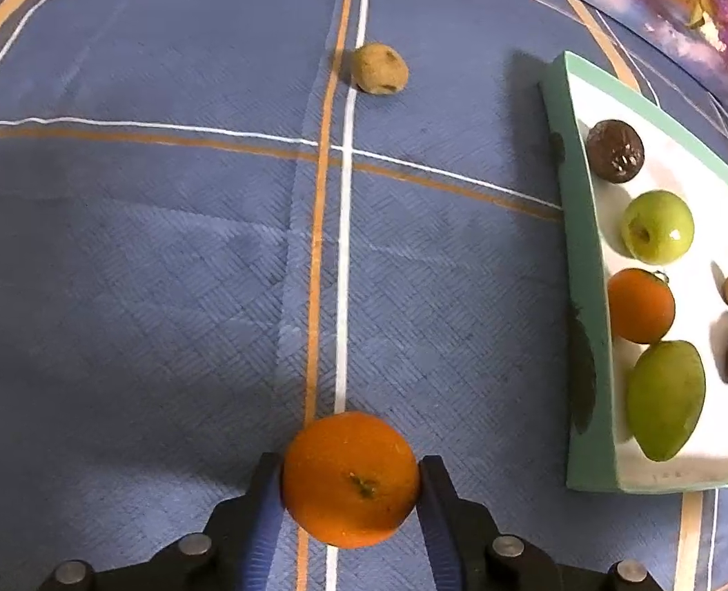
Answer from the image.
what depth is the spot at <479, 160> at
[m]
0.181 m
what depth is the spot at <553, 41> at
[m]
0.240 m
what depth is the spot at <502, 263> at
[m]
0.166 m
